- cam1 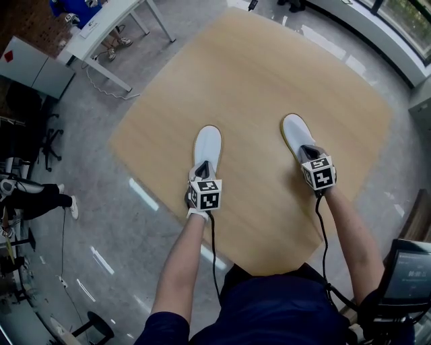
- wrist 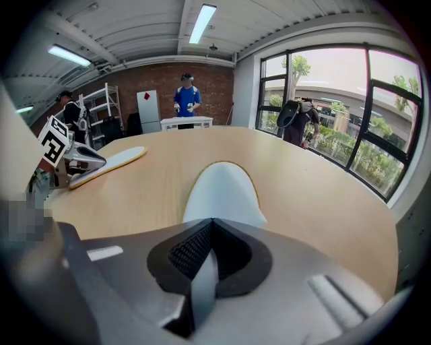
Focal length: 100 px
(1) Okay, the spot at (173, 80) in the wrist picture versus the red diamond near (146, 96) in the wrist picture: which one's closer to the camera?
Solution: The red diamond near (146, 96) in the wrist picture.
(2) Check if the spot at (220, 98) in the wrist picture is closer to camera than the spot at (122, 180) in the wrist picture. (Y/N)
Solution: N.
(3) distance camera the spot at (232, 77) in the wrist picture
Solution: About 2.68 m.
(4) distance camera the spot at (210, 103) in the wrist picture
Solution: About 3.00 m.
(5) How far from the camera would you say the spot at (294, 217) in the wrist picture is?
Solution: About 0.10 m.
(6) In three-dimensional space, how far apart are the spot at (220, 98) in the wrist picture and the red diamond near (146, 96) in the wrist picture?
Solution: About 2.25 m.
